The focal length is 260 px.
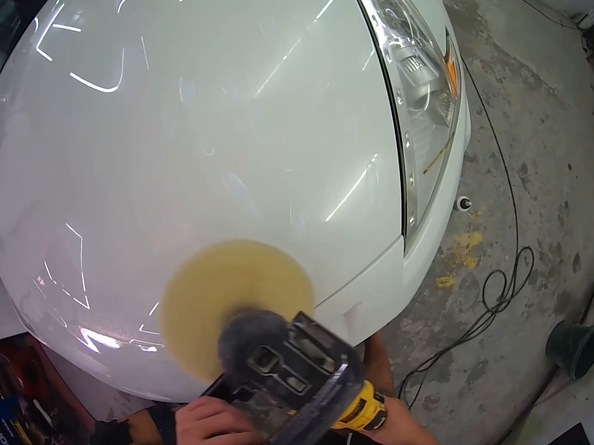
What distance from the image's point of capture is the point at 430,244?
45.8 cm

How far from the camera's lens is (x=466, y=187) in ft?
3.312

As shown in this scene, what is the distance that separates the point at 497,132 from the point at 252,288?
1.375m

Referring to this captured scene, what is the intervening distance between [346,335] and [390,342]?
2.235 feet

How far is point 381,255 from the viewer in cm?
40.4

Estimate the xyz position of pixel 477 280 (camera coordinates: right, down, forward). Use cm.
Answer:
(83.3, 27.0, 98.7)

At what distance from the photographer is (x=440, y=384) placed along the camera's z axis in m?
0.989

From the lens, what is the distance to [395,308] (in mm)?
502

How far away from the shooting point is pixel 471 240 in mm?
1000

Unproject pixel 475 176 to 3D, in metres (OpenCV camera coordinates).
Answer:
(0.826, -0.214, 1.003)

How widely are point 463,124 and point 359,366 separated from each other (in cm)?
47.4

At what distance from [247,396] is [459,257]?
1089 mm

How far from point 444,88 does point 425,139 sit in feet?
0.349

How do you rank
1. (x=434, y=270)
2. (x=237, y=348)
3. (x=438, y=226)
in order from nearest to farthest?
(x=237, y=348), (x=438, y=226), (x=434, y=270)

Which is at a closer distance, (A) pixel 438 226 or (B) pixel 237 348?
(B) pixel 237 348

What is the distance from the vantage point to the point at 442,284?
3.341ft

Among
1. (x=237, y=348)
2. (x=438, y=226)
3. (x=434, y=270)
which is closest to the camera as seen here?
(x=237, y=348)

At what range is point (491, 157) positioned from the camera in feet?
3.238

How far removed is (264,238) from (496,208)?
3.873ft

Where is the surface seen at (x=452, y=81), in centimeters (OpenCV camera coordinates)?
(25.8, -23.6, 33.7)

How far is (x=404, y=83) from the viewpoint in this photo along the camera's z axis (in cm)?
31.7

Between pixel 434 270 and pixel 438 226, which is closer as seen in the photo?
pixel 438 226
